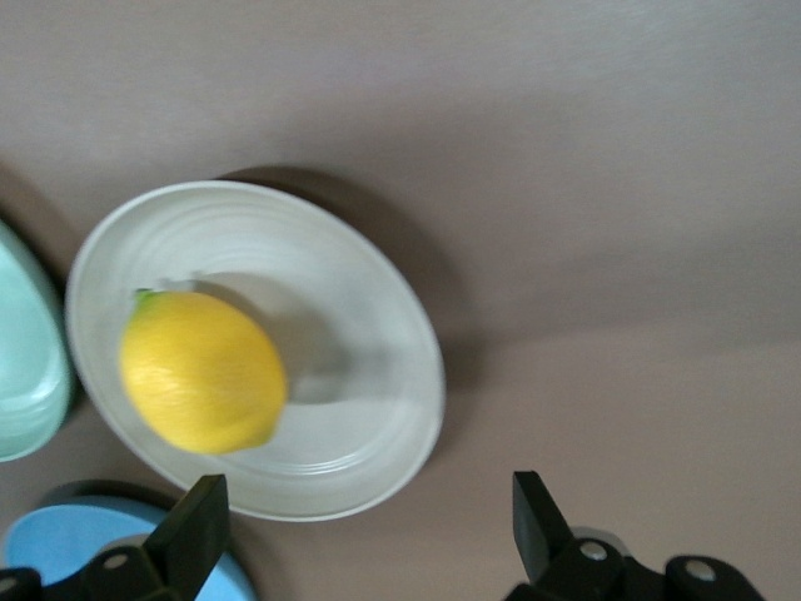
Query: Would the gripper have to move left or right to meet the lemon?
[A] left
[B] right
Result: [A] left
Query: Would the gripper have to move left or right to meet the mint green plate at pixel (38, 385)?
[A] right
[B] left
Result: [B] left
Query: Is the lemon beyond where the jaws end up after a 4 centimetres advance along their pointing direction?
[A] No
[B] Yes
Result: [B] Yes
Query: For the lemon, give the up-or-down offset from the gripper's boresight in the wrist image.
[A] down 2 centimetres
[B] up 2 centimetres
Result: [B] up 2 centimetres
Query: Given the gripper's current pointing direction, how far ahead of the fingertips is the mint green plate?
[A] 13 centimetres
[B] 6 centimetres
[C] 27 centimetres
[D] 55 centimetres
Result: [A] 13 centimetres
